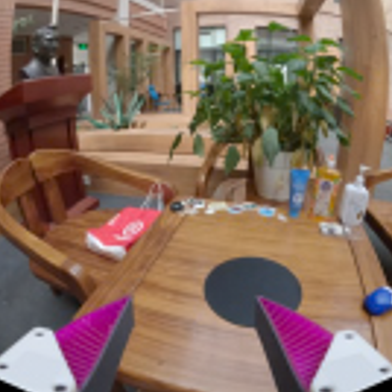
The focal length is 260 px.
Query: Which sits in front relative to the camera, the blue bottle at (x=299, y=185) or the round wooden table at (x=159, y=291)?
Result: round wooden table
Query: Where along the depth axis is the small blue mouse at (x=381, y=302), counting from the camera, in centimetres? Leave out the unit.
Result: 39.3
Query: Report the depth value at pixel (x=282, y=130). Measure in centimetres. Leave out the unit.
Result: 114.8
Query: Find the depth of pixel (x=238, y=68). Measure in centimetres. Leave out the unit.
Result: 106.3
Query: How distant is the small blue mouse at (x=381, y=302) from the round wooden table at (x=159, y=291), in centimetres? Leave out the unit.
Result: 48.6
